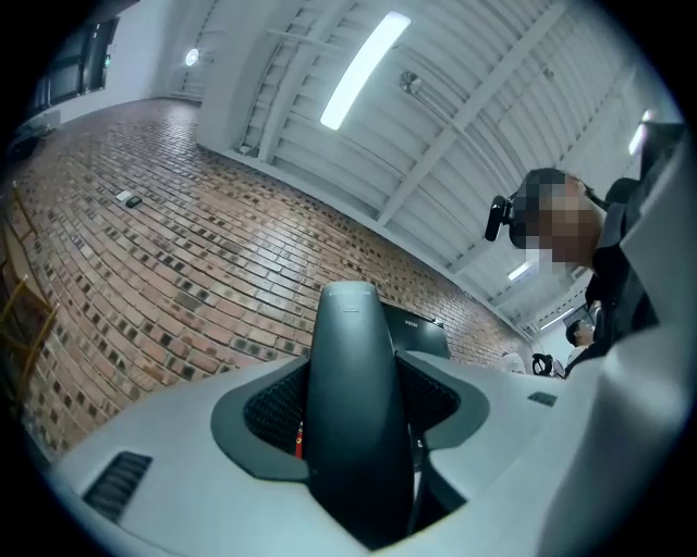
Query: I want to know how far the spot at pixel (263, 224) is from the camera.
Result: Roughly 96.4 cm.
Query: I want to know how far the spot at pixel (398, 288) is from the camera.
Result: Roughly 132.7 cm.
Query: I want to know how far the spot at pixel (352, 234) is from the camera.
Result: Roughly 145.3 cm.
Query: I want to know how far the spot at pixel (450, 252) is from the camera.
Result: Roughly 230.5 cm.
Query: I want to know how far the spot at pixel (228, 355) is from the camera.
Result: Roughly 50.4 cm.
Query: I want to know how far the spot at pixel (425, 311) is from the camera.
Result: Roughly 134.5 cm.
